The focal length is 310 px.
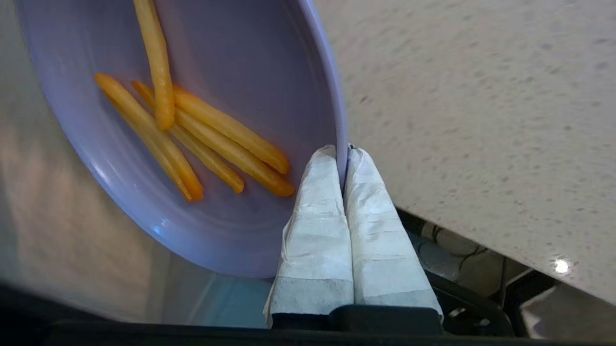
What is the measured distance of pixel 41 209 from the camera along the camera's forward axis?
29.4 centimetres

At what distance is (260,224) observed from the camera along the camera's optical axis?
20.6 centimetres

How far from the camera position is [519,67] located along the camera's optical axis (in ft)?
0.50

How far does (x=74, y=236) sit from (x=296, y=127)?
0.28 metres

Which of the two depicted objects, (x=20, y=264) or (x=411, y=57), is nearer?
(x=411, y=57)

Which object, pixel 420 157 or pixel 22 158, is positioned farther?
pixel 22 158

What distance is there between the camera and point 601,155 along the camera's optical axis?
16.3 centimetres

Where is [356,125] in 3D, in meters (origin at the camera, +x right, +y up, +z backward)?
(0.028, 0.029, -0.185)

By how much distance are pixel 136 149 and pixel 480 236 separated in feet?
0.82

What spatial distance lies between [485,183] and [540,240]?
57 millimetres

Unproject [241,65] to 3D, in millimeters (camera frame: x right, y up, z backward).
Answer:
(-38, 61, -173)

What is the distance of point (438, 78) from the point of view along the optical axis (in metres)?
0.16

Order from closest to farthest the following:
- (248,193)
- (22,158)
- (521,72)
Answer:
(521,72) → (248,193) → (22,158)

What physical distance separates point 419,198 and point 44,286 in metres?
0.40

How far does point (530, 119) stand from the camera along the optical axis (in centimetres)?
16.3

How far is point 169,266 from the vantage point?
311 millimetres

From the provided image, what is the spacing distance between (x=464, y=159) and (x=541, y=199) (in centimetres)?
5.3

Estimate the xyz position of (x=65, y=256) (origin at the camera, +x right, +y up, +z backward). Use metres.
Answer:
(-0.252, -0.085, -0.317)

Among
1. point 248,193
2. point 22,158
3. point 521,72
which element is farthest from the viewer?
point 22,158

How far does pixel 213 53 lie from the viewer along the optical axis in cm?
17.8

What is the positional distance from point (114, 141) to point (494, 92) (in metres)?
0.24

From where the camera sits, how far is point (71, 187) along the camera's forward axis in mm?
281

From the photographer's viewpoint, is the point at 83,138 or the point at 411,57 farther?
the point at 83,138
